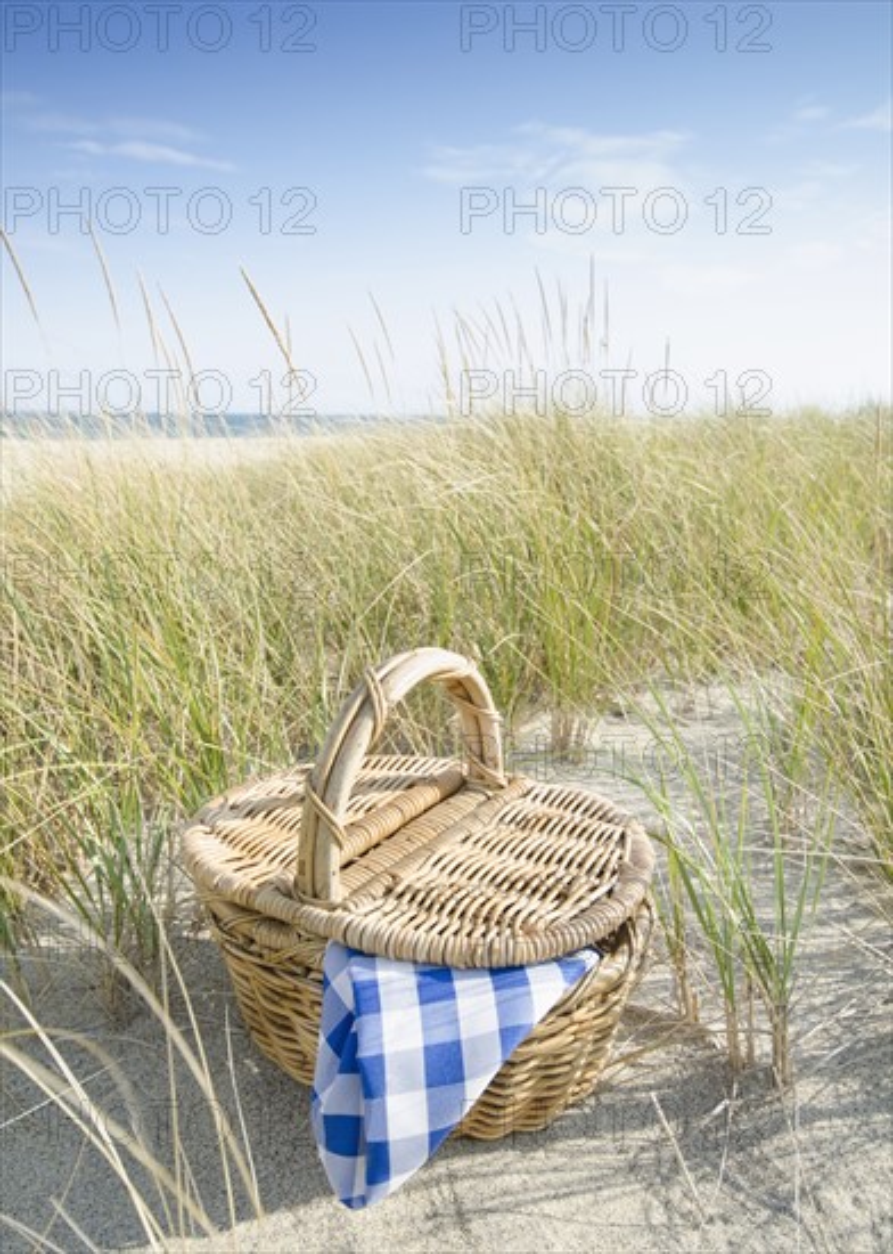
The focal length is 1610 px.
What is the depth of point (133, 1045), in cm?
149.7
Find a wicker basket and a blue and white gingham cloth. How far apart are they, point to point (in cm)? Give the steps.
Wicker basket: at (427, 888), depth ≈ 134.9 cm
Blue and white gingham cloth: at (413, 1056), depth ≈ 123.3 cm
Gap across the image ≈ 11.1 cm
Depth gap = 134.9 − 123.3 = 11.6 cm
Total distance = √(gap across the image² + depth gap²) = √(11.1² + 11.6²) = 16.1 cm
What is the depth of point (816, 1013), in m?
1.508
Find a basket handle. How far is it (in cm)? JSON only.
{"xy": [367, 733], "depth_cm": 128.6}
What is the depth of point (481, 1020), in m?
1.244
